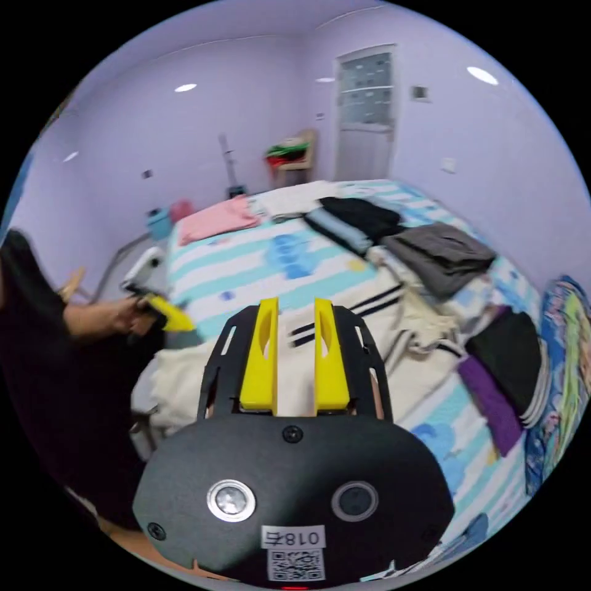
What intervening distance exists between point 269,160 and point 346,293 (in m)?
2.470

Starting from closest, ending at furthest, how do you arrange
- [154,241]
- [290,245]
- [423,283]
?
[423,283] → [290,245] → [154,241]

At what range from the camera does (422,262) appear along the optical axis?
38.2 cm

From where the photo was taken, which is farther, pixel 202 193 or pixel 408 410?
pixel 202 193

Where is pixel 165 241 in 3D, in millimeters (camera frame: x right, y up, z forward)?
(-1762, 815, 1926)

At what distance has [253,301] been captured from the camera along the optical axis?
462 mm

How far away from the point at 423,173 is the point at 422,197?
0.237 meters

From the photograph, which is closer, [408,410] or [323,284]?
[408,410]

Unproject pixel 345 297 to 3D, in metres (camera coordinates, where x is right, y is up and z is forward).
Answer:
(0.138, 0.012, 0.463)

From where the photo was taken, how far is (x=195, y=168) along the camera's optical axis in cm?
174.4

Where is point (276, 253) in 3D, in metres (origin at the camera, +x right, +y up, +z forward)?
(-0.060, 0.162, 0.584)

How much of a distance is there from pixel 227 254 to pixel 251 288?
0.201m

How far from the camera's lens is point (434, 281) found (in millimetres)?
354

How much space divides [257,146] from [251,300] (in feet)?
8.457

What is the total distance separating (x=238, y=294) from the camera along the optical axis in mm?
478

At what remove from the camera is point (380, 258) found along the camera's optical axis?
0.495 metres

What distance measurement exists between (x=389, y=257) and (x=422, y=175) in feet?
4.047

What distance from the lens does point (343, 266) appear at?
536mm

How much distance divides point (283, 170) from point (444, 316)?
2.463 m

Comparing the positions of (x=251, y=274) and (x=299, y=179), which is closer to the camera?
(x=251, y=274)

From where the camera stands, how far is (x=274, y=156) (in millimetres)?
1837

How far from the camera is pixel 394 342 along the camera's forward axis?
355mm

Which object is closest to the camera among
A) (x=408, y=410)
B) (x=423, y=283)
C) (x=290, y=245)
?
(x=408, y=410)
